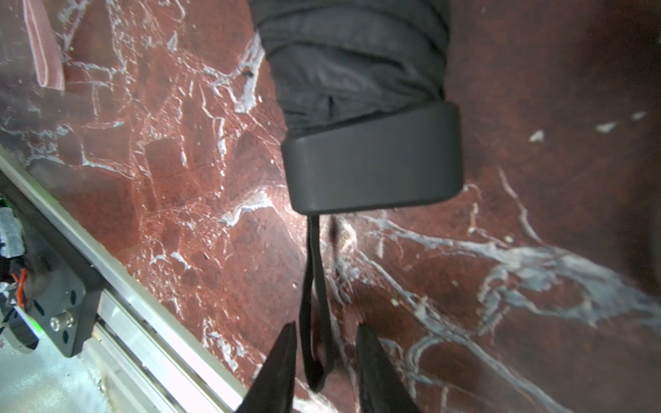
Between the point at [143, 392] and the point at [195, 346], the one that lies farther from the camera is the point at [143, 392].
The estimated depth of the point at [579, 245] from the camera is 7.0cm.
Looking through the camera, the point at [578, 235] is about 7.0cm away.
Along the camera's viewing axis, the point at [496, 107] is 7.3cm out.
The point at [453, 314] has a depth from the camera of 8.5cm.
The estimated distance from the point at [578, 235] to the point at [517, 368] is 4.6cm.
The point at [453, 314] and the point at [496, 107] are 6.8cm apart.
